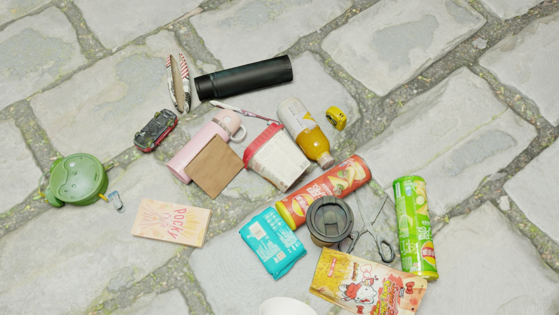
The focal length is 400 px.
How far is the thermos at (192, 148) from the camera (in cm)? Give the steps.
Edges: (173, 174), (239, 117)
Actual span parallel to the image plane ≈ 20.5 cm
Apparent span = √((239 - 173)² + (174 - 117)²) = 87 px
Depth = focal length × actual span / apparent span = 400 × 20.5 / 87 = 94.3 cm
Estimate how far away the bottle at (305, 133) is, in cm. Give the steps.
Edges: (282, 100), (331, 166)
Actual span parallel to the image plane ≈ 19.1 cm
Apparent span = √((331 - 282)² + (166 - 100)²) = 82 px
Depth = focal length × actual span / apparent span = 400 × 19.1 / 82 = 93.2 cm
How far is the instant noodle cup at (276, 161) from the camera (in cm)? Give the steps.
Edges: (255, 138), (297, 179)
Actual span parallel to the image plane ≈ 13.1 cm
Apparent span = √((297 - 255)² + (179 - 138)²) = 59 px
Depth = focal length × actual span / apparent span = 400 × 13.1 / 59 = 88.8 cm
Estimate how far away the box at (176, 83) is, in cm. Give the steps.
Edges: (179, 53), (186, 113)
Actual span parallel to the image plane ≈ 15.2 cm
Apparent span = √((186 - 179)² + (113 - 53)²) = 60 px
Depth = focal length × actual span / apparent span = 400 × 15.2 / 60 = 101.3 cm
